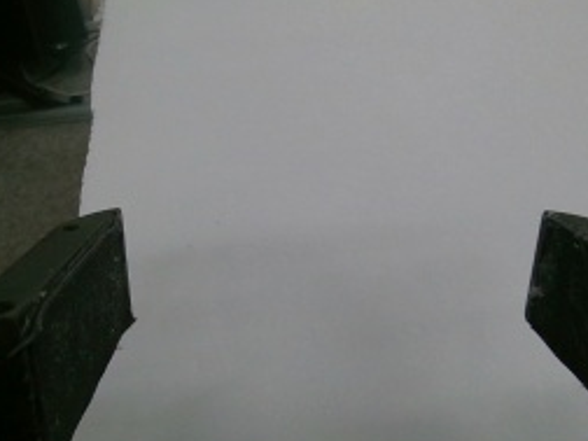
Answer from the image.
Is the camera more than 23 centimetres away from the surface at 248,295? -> Nope
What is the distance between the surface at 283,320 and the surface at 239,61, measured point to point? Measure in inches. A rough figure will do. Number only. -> 6
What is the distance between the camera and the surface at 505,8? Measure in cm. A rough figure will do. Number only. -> 30
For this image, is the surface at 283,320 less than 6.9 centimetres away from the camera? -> Nope
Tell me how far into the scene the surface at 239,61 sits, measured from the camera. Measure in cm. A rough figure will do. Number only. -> 26
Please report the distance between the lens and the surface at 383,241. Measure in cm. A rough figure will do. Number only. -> 18
